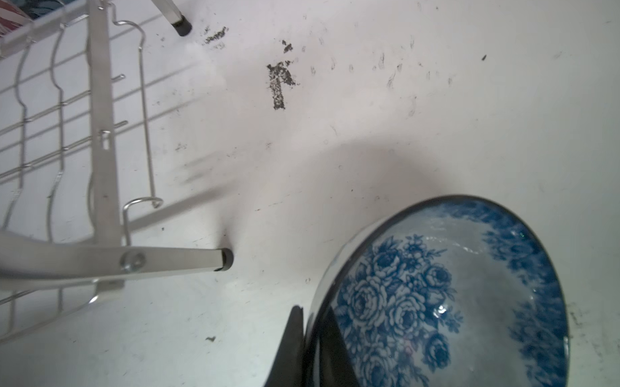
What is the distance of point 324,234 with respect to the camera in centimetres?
16.7

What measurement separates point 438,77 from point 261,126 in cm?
14.9

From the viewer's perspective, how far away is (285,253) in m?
0.169

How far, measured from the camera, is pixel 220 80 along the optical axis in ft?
0.697

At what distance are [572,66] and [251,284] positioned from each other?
0.279m

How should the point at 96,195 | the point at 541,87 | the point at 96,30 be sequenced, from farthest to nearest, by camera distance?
1. the point at 541,87
2. the point at 96,30
3. the point at 96,195

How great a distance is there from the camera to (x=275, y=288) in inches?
6.51

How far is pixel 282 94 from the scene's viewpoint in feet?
0.648

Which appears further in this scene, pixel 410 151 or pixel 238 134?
pixel 238 134

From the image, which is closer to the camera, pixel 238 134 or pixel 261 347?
pixel 261 347

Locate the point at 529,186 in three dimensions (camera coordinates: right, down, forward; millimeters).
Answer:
(148, -5, 150)

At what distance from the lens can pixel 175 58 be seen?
0.228m

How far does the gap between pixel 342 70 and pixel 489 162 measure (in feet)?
0.432

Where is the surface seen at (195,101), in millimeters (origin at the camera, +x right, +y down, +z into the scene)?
(-108, -82, 212)

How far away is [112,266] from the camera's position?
0.092 m

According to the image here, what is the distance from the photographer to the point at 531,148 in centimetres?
15.5

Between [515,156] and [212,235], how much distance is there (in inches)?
9.05
